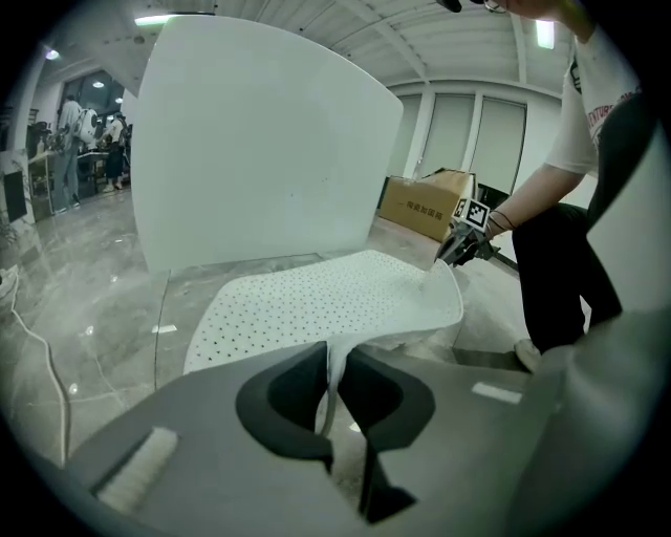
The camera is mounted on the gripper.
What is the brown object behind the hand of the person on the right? It is a cardboard box with writing on its side.
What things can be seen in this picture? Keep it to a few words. Gripper, white perforated mat, cardboard box, large white panel, cable, people
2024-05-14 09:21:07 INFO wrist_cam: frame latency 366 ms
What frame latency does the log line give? The log line gives a frame latency of 366 ms.
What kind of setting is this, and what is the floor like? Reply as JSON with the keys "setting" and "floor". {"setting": "indoor room", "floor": "shiny grey"}
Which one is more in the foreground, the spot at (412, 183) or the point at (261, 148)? point at (261, 148)
